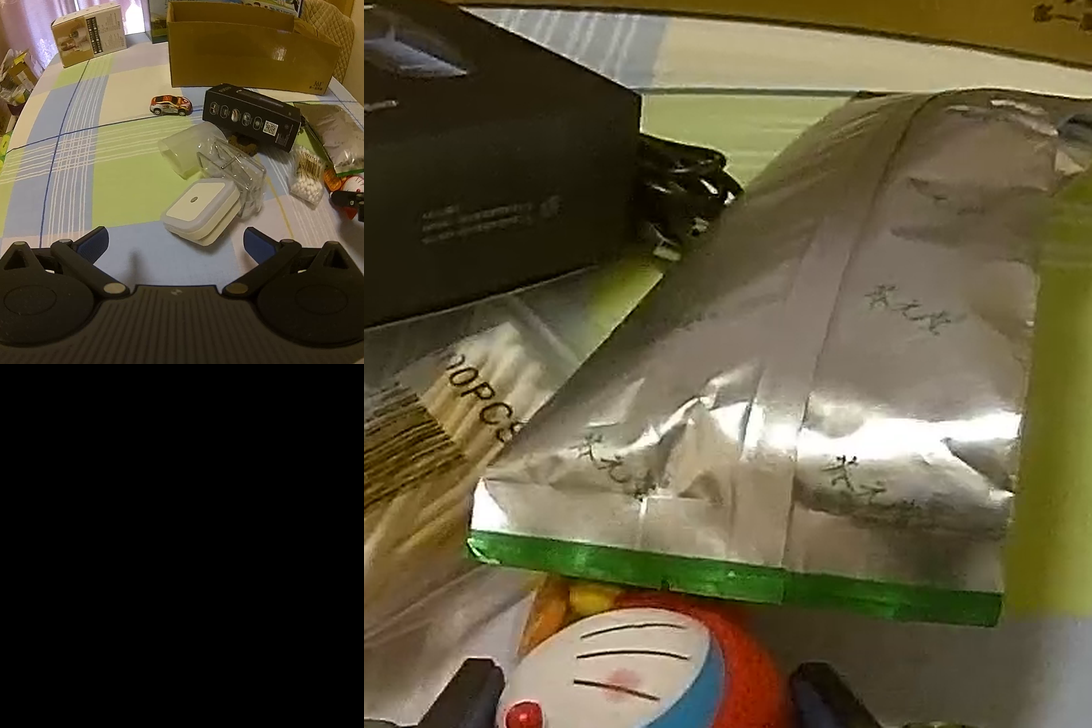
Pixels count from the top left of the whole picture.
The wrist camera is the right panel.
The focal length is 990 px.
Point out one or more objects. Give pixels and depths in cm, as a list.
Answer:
- silver foil pouch (825, 377): 14.5 cm

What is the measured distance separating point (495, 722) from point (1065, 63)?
0.274 m

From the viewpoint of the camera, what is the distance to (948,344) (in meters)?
0.142

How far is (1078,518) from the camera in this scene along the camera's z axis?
0.192 metres

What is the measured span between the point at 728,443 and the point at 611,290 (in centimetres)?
10.5

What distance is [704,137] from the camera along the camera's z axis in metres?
0.282

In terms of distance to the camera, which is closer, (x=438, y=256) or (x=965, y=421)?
(x=965, y=421)

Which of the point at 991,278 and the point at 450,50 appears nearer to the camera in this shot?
the point at 991,278

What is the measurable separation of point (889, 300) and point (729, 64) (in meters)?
0.180

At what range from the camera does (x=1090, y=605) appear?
0.179m

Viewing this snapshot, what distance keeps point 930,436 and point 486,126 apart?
114 mm

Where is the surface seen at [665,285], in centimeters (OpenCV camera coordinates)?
(-1.1, -1.5, 18.8)

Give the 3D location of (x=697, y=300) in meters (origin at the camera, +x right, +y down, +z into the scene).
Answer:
(-0.005, -0.011, 0.171)

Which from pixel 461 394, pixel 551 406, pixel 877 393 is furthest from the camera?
pixel 461 394

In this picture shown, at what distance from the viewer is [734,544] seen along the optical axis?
140 millimetres

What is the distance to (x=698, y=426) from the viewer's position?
147 mm

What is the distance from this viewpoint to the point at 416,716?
0.166m

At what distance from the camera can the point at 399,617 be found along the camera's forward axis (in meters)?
0.169
